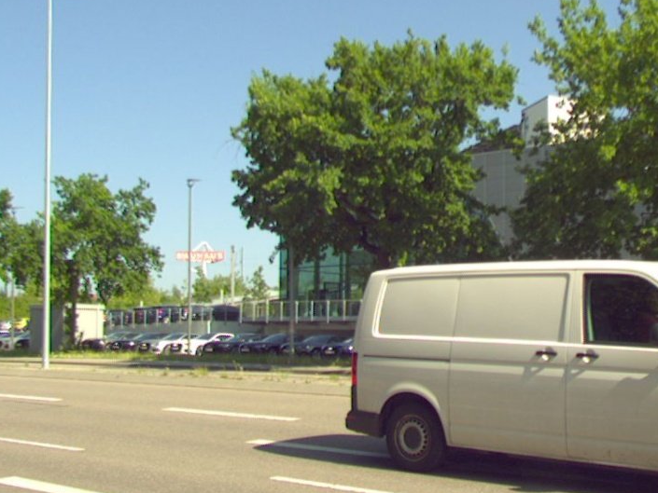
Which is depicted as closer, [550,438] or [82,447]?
[550,438]

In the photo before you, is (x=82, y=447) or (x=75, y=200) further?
(x=75, y=200)

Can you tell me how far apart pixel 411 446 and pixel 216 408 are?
24.9 feet

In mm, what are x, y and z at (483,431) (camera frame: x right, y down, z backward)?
(1360, 1575, -8025)

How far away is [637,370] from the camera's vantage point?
7.14 metres

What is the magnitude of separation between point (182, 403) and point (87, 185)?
3151 centimetres

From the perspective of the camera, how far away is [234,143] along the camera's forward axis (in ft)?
105

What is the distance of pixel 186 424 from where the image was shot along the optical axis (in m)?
13.3

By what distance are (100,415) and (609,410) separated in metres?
9.79

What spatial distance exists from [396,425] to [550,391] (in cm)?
168

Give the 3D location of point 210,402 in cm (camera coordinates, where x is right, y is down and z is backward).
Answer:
(-213, 275, -1686)

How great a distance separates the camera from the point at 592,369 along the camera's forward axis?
7.36 metres

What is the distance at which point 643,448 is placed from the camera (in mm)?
7084

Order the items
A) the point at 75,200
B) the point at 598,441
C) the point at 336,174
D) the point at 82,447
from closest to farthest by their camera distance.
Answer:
the point at 598,441 < the point at 82,447 < the point at 336,174 < the point at 75,200

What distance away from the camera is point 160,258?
1860 inches

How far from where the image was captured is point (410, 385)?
28.1ft

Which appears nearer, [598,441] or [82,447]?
[598,441]

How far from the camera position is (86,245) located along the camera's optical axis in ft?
147

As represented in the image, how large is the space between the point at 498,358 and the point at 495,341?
15 centimetres

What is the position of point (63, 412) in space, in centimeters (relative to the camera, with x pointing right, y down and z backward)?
(-442, 271, -1574)

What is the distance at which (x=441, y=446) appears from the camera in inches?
330

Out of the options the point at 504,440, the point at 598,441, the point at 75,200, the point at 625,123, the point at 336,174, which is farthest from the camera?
the point at 75,200

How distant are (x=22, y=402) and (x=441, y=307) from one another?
11740 millimetres
